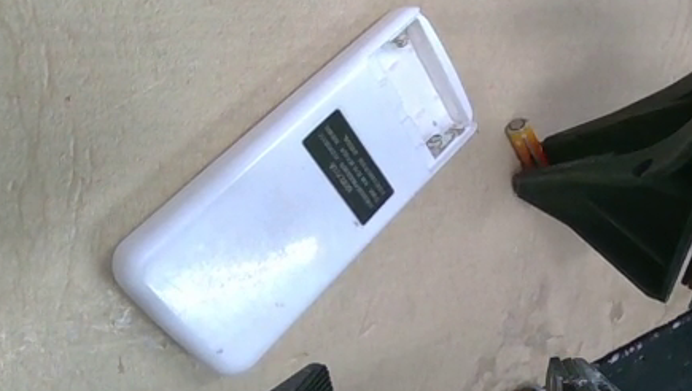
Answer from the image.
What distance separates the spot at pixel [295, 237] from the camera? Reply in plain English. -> The z-distance from the camera to the spot at pixel [295, 237] is 22.0 cm.
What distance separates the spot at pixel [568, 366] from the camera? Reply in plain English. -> The z-distance from the camera to the spot at pixel [568, 366] is 13.0 cm.
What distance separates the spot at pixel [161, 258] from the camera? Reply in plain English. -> The z-distance from the camera to the spot at pixel [161, 258] is 19.9 cm.
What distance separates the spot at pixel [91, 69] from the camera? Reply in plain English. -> The z-distance from the camera to the spot at pixel [91, 69] is 20.1 cm.
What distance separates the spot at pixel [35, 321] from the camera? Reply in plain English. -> The z-distance from the camera to the spot at pixel [35, 321] is 20.0 cm.
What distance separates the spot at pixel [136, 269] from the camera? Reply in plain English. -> The z-distance from the camera to the spot at pixel [136, 269] is 19.7 cm.
